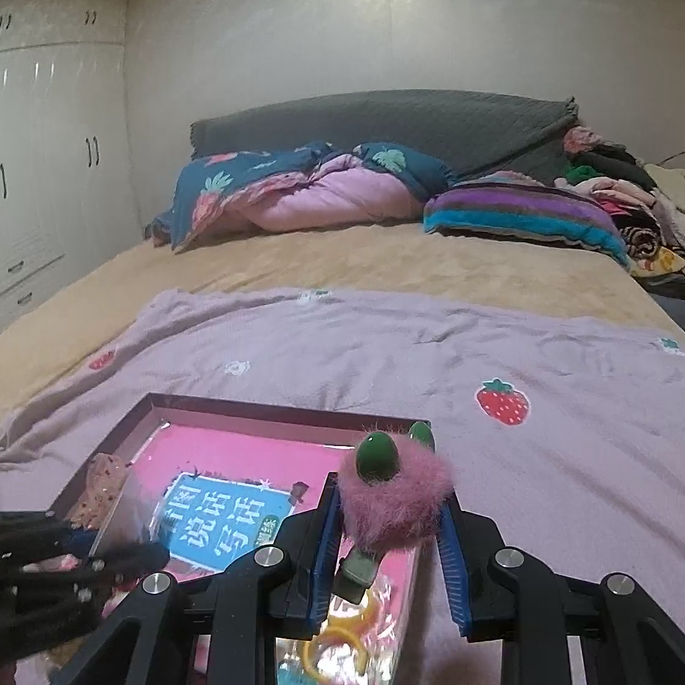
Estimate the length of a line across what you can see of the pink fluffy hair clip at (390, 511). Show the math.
True size ≈ 2.7 cm
Edges: (342, 510), (439, 514)
Apparent size = sqrt((439 - 342)^2 + (514 - 510)^2) = 97 px
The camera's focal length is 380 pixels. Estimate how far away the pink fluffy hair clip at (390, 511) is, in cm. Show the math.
Depth = focal length * true size / apparent size = 380 * 2.7 / 97 = 10.6 cm
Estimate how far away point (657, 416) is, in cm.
33.9
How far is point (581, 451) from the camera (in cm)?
30.9
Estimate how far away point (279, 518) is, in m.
0.27
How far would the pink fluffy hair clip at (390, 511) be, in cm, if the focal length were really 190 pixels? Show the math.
Depth = focal length * true size / apparent size = 190 * 2.7 / 97 = 5.3 cm
